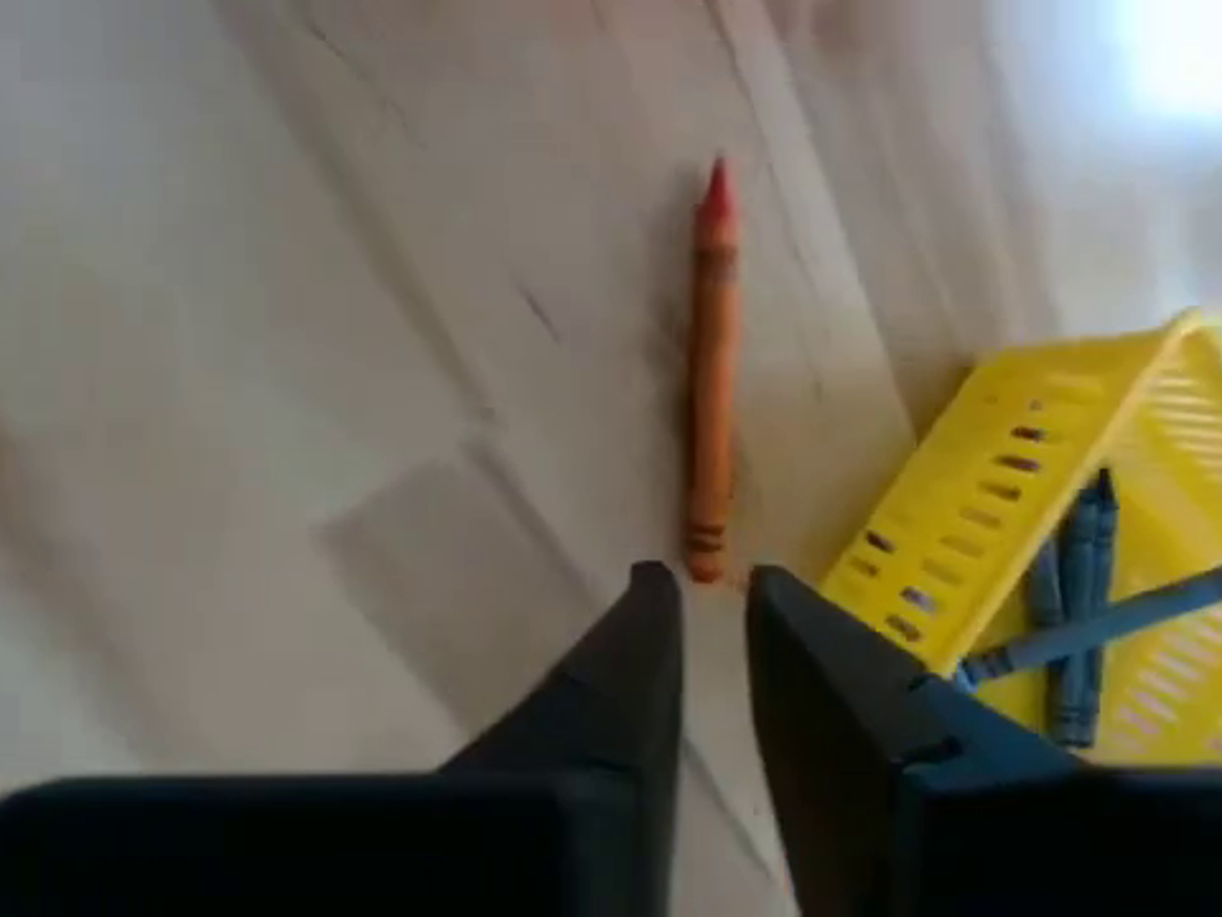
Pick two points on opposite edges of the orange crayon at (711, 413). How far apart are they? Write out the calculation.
Real size ≈ 9.5 cm
Edges: (704, 582), (722, 159)
Size in the image = √((722 - 704)² + (582 - 159)²) = 423 px
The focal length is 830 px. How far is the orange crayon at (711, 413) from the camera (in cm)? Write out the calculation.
Distance from the camera = focal length × real size / size in the image = 830 × 9.5 / 423 = 18.6 cm
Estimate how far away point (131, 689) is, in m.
0.16
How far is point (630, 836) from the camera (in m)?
0.04
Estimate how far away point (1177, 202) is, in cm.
22.9
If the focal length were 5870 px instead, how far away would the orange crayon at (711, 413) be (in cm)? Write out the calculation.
Distance from the camera = focal length × real size / size in the image = 5870 × 9.5 / 423 = 131.8 cm
